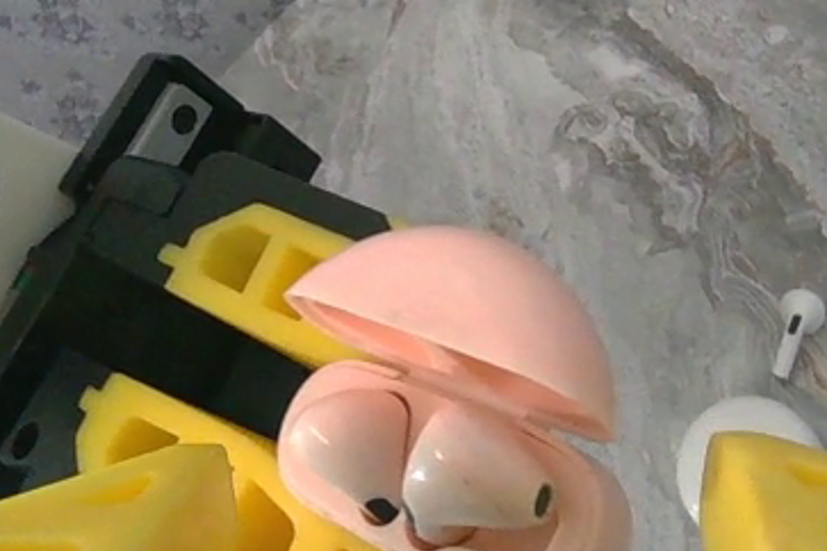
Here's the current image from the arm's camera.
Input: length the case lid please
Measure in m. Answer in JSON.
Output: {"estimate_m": 0.039}
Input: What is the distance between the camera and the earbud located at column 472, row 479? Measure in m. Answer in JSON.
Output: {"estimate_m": 0.099}
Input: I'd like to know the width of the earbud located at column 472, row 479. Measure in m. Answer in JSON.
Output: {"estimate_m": 0.015}
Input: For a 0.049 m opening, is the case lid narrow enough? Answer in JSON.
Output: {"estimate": true}
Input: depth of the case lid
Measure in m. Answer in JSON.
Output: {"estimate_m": 0.103}
